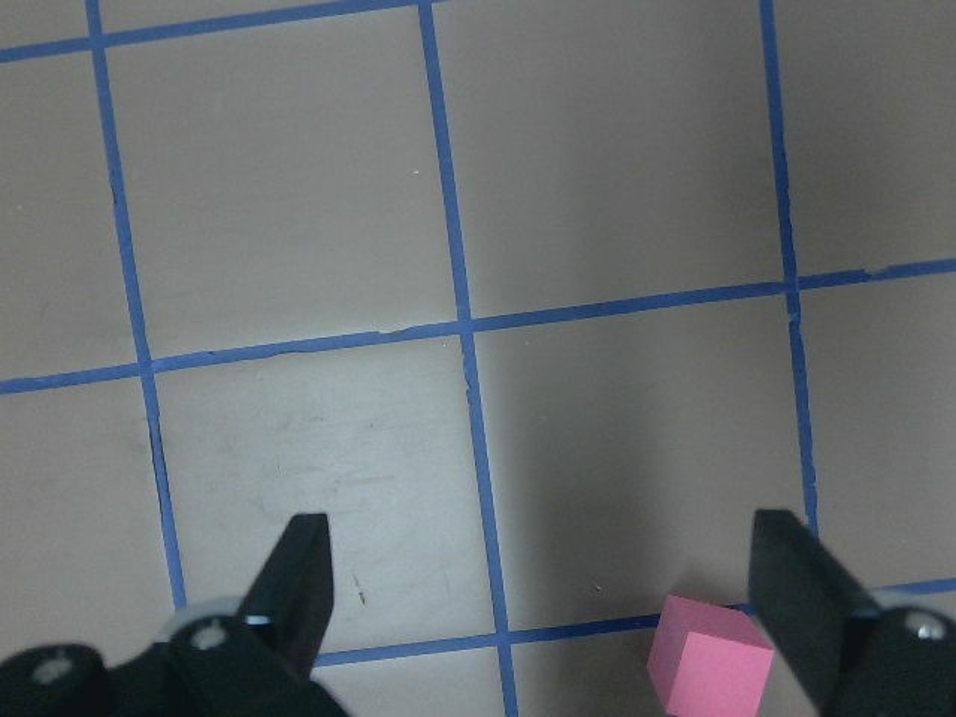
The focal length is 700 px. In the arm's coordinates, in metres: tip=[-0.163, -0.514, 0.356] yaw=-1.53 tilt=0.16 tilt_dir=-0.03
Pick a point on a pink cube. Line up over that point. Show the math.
Pink cube: pixel (708, 665)
Spot straight below the gripper: (512, 388)
Error right in the image ~ 0.128 m
Error up in the image ~ -0.181 m
Image right, in the arm's axes = (cos(yaw), sin(yaw)) = (cos(-1.53), sin(-1.53)) = (0.041, -0.999)
Image up, in the arm's axes = (-sin(yaw), cos(yaw)) = (0.999, 0.041)
Move = error right * image right + error up * image up = 0.128 * (0.041, -0.999) + (-0.181) * (0.999, 0.041) = (-0.176, -0.135) m
Goal = tip + move = (-0.163, -0.514) + (-0.176, -0.135) = (-0.339, -0.649) m
Distance to move = sqrt((-0.176)**2 + (-0.135)**2) = 0.222 m
Lined up before the move (within 0.02 m)? 0.222 >= 0.02, so no
